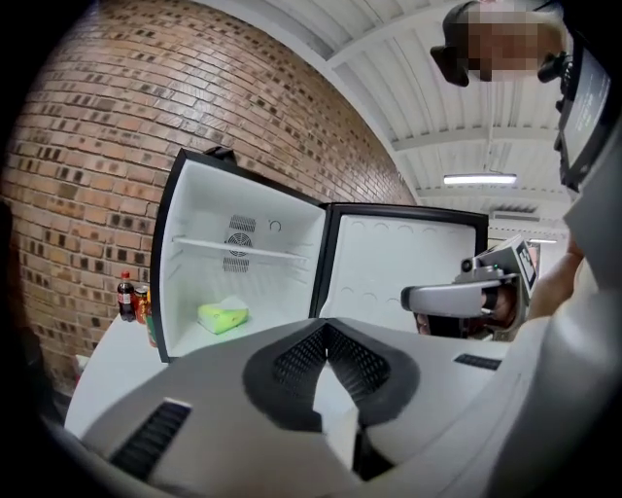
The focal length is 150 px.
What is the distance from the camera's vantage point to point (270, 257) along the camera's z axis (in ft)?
1.729

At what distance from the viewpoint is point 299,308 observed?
433 millimetres

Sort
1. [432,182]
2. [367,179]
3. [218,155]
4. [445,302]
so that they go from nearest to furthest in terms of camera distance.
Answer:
[445,302] → [218,155] → [367,179] → [432,182]

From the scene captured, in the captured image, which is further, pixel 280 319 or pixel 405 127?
pixel 405 127

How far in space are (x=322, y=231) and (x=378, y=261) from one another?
17.7cm

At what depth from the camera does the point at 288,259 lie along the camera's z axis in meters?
0.529

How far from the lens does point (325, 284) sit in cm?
38.3

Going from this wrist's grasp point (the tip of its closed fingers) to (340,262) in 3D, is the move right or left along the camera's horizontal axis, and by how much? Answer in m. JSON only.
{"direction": "right", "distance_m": 0.046}

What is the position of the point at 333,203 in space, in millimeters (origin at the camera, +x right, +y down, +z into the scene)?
(40, -114, 405)

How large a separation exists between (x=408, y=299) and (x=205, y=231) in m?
0.505

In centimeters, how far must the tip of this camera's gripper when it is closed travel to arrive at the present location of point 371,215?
29.3

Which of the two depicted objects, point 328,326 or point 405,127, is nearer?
point 328,326

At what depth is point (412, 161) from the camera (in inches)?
74.01

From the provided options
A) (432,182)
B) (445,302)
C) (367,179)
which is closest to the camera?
(445,302)

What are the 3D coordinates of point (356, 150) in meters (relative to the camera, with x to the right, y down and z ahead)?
(0.305, -0.789, 1.095)

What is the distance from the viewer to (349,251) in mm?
367

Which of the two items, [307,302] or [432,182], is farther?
[432,182]

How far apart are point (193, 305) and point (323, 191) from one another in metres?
0.847

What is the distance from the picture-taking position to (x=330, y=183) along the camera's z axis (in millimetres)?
923

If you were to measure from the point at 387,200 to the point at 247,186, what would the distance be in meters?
1.600

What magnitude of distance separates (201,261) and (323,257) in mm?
368

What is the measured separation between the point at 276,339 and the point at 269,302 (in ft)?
1.683

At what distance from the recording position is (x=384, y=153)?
1.476 meters

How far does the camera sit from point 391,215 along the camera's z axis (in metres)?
0.320

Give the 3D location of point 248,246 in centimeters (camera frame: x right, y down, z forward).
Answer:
(-24.2, 0.8, 46.9)

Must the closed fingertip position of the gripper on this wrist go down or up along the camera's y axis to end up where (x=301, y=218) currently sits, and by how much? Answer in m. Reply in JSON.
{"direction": "up", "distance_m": 0.141}

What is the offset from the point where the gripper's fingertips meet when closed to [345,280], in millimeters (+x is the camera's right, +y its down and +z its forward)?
(57, 39, 252)
